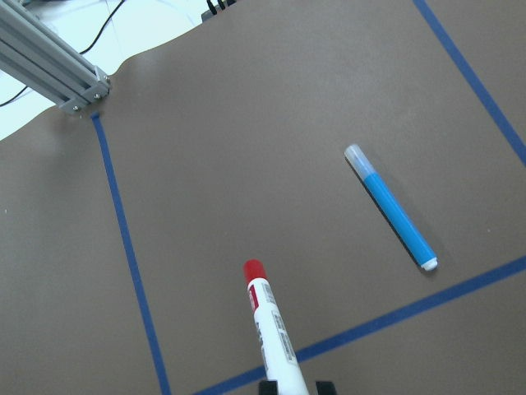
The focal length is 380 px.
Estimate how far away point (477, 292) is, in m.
0.321
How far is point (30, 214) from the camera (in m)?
0.486
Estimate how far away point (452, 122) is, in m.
0.364
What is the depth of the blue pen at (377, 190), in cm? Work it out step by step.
Physical span ≈ 13.6 cm
Opposite edges: (347, 147), (433, 268)
Span in the image = √((433 - 347)² + (268 - 147)²) = 148 px
Depth = focal length × physical span / span in the image = 380 × 13.6 / 148 = 34.9 cm
